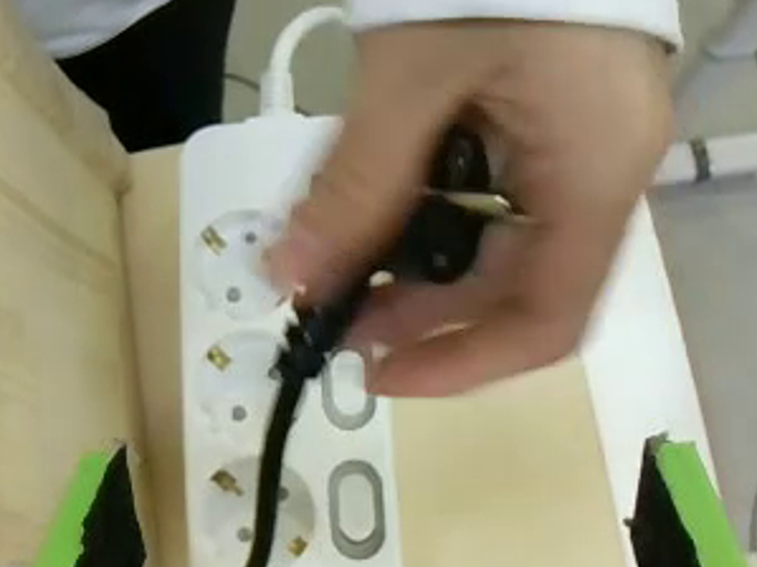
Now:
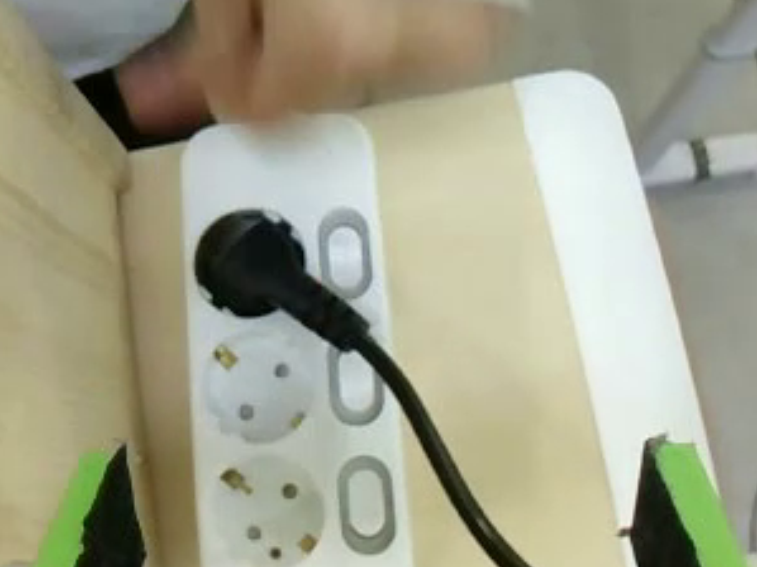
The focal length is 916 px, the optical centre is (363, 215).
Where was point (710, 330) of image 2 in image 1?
[710, 330]
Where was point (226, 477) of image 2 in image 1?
[217, 478]
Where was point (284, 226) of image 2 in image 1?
moved
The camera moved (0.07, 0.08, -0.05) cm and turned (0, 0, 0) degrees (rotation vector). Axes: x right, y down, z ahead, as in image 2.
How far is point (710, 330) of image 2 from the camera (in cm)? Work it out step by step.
Match in image 1: (710, 330)
Lens distortion: too large to triangulate
Depth by eye: about 129.5 cm
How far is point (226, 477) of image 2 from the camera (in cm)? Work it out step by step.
Match in image 1: (217, 478)
Lens distortion: too large to triangulate
Depth by eye: about 29.7 cm
